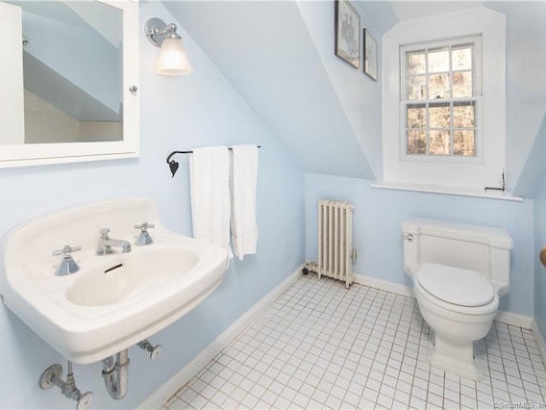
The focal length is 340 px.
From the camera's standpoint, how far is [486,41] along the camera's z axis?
2.25 meters

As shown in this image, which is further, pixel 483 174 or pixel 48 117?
pixel 483 174

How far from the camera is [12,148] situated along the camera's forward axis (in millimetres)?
991

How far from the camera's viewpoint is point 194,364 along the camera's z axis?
5.79ft

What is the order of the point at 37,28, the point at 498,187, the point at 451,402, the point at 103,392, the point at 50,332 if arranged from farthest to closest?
1. the point at 498,187
2. the point at 451,402
3. the point at 103,392
4. the point at 37,28
5. the point at 50,332

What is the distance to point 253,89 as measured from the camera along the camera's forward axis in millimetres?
1891

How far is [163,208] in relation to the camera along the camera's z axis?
5.09 feet

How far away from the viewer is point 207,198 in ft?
5.44

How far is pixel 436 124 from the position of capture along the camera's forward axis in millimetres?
2537

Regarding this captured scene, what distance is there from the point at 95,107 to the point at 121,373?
942mm

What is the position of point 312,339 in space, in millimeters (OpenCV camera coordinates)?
(244, 820, 2060)

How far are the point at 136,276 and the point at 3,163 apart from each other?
56 cm

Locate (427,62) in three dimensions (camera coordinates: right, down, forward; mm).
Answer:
(1145, -1061, 2518)

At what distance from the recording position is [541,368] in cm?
179

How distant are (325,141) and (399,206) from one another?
2.55 feet

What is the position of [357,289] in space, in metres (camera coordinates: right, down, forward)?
(0.67, 0.67, 2.70)

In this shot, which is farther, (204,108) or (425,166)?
(425,166)

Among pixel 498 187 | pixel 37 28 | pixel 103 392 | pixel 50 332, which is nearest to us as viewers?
pixel 50 332

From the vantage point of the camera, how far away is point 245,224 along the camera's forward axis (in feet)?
6.34

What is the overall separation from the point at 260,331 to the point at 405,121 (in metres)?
1.88

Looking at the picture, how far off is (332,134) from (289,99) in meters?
0.39

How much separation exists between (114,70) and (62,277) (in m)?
0.78
